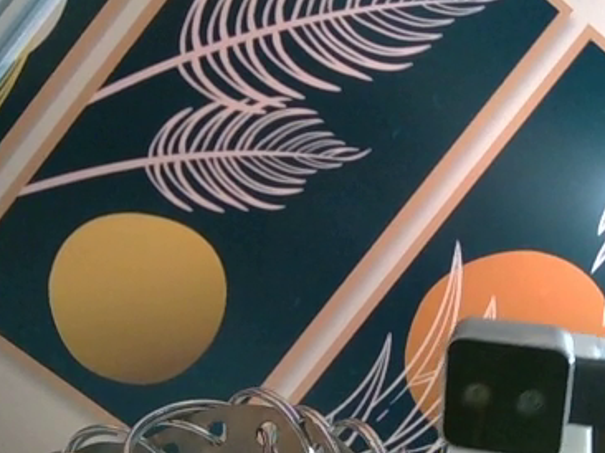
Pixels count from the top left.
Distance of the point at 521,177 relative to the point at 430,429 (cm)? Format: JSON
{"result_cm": 28}
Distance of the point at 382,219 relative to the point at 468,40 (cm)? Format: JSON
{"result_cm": 20}
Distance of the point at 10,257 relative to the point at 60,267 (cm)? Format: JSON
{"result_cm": 5}
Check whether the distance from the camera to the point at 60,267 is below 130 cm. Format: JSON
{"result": true}
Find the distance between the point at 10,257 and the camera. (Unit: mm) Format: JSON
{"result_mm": 691}
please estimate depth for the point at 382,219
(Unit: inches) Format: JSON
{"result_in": 26}
